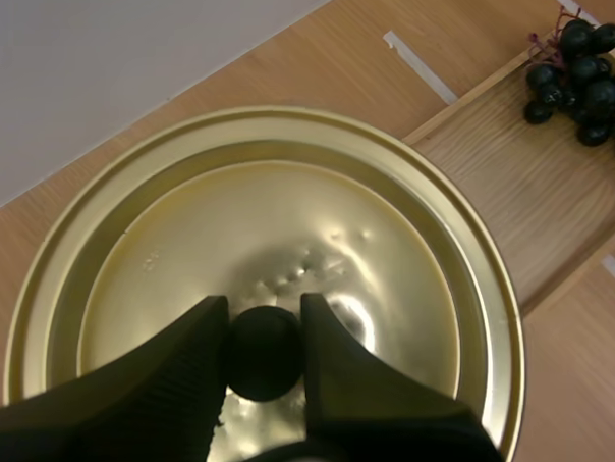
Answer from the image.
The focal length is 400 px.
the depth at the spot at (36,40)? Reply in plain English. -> That's 8.8 inches.
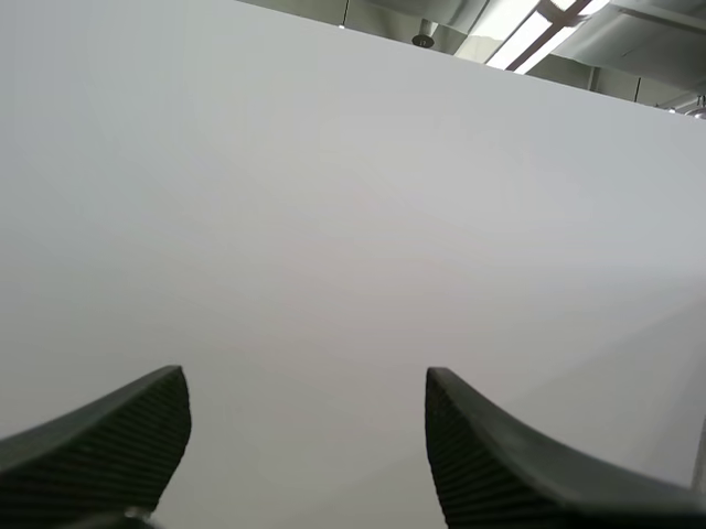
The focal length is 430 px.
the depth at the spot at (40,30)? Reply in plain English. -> That's 13.3 inches.
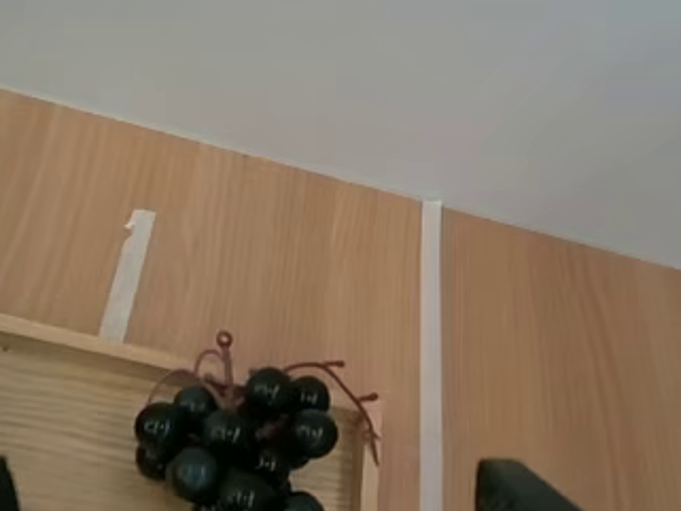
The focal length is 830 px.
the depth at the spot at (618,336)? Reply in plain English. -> That's 19.6 inches.
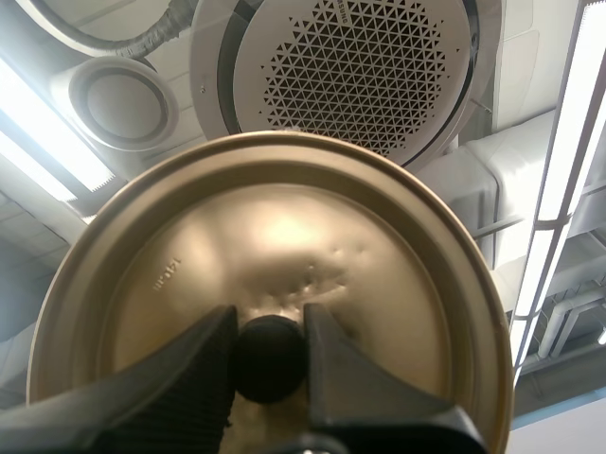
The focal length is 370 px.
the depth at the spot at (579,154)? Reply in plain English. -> That's 55.6 inches.
